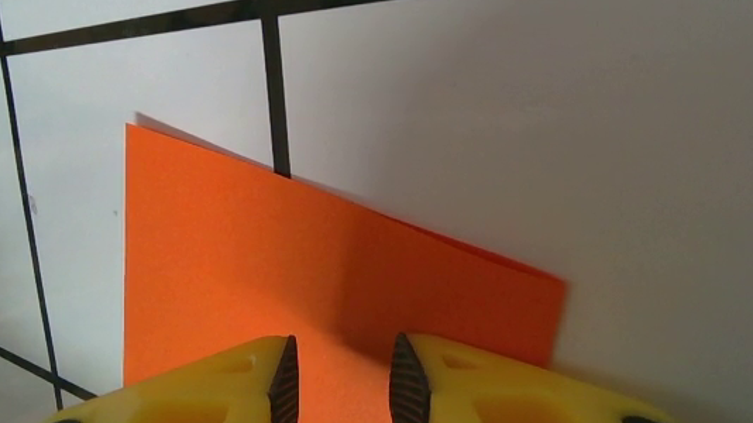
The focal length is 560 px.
lateral correction for the thin orange-red paper near (x=243, y=253) ... left
forward distance from the jaw tips along the gripper's axis to the thin orange-red paper near (x=243, y=253) ... 2.2 cm
gripper line to the thin orange-red paper near (x=243, y=253), vertical (wrist cam) ... up: 0.6 cm
